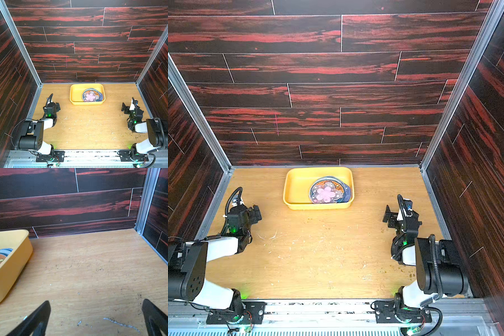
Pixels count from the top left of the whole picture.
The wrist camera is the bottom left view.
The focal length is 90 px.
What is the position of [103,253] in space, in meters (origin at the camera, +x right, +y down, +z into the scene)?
(0.068, 0.006, 0.325)

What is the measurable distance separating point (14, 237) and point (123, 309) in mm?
422

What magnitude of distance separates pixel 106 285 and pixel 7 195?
47.5cm

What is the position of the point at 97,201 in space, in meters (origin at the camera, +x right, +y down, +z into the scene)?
(0.060, -0.203, 0.399)

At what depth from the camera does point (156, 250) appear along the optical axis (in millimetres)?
363

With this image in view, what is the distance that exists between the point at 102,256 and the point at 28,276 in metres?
0.231

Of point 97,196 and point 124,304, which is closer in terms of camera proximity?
point 124,304

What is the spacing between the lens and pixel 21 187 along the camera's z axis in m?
0.374

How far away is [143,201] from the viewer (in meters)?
0.391

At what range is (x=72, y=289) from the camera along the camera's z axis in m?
0.236

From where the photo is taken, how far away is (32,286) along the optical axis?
0.258 metres

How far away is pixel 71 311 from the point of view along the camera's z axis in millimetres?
198

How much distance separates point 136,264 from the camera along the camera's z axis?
0.271 metres

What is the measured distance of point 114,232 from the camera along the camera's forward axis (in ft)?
1.441

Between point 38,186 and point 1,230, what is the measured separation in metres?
0.271

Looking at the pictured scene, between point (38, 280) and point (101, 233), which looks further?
point (101, 233)

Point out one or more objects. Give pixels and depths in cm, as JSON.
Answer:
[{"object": "storage box", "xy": [1, 278], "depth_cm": 21.4}]

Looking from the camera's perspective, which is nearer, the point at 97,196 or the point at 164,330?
the point at 164,330
